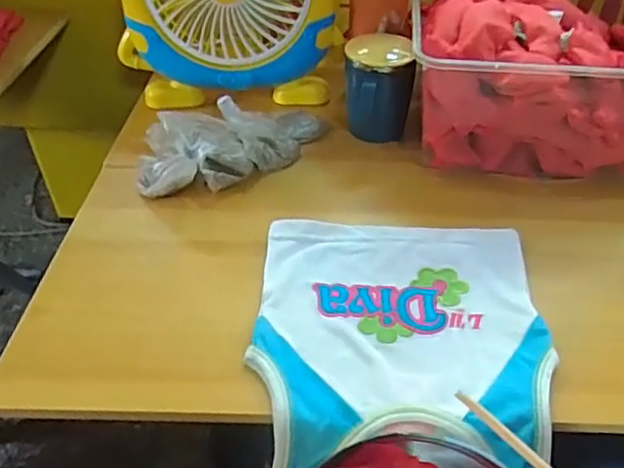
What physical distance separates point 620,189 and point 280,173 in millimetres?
361

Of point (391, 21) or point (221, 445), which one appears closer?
point (391, 21)

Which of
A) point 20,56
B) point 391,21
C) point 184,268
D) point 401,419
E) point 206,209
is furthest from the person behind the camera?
point 20,56

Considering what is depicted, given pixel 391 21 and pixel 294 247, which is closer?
pixel 294 247

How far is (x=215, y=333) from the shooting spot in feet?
1.621

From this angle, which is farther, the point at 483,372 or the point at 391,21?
the point at 391,21

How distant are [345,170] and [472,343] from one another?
0.251 meters

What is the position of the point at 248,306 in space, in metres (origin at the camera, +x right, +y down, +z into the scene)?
(-0.054, 0.061, 0.514)

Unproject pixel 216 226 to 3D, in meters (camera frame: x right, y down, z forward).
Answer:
(-0.093, -0.007, 0.586)

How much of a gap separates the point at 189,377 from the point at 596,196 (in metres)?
0.449

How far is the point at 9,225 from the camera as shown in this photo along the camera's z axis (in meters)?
1.308

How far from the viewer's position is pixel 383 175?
0.643 m

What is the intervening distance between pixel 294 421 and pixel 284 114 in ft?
1.251

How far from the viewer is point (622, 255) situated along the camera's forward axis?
573mm

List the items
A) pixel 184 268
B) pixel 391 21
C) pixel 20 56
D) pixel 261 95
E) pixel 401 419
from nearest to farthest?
pixel 401 419 → pixel 184 268 → pixel 391 21 → pixel 261 95 → pixel 20 56

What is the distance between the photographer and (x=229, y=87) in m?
0.718

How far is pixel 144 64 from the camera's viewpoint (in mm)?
719

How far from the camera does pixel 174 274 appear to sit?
21.05 inches

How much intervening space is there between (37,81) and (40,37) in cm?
17.9

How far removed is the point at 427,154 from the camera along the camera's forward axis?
629 mm

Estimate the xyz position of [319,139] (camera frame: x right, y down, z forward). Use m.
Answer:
(0.009, -0.108, 0.686)

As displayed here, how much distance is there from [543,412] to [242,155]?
372mm

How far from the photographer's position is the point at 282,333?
48.5cm
